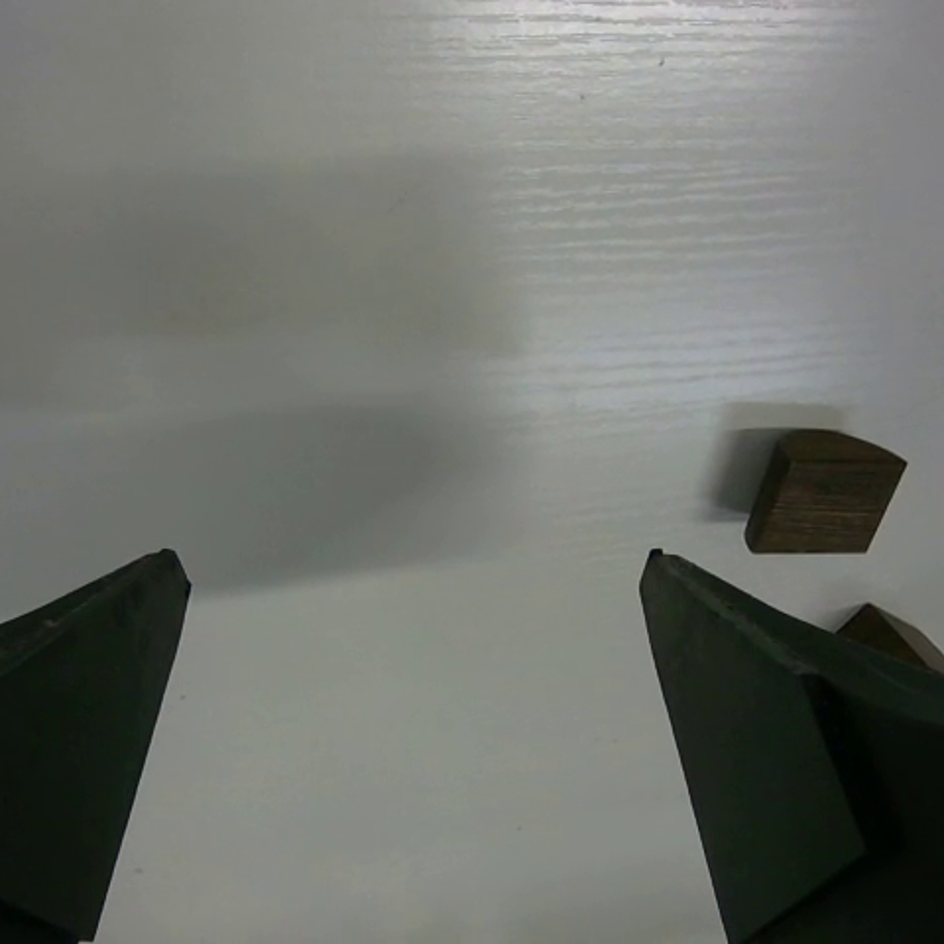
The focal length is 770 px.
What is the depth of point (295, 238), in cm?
16.1
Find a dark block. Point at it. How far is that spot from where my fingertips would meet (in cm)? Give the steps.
Where the fingertips would meet: pixel (408, 569), depth ≈ 14.9 cm
Dark block: pixel (826, 486), depth ≈ 19.6 cm
Ahead = object depth - fingertip depth = 19.6 - 14.9 = 4.7 cm
Right of the fingertips ≈ 10.5 cm
Down from the fingertips ≈ -1.5 cm
Straight-line distance = √(ahead² + right² + down²) = √(4.7² + 10.5² + (-1.5)²) = 11.6 cm
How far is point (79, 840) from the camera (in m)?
0.106
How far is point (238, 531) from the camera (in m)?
0.196
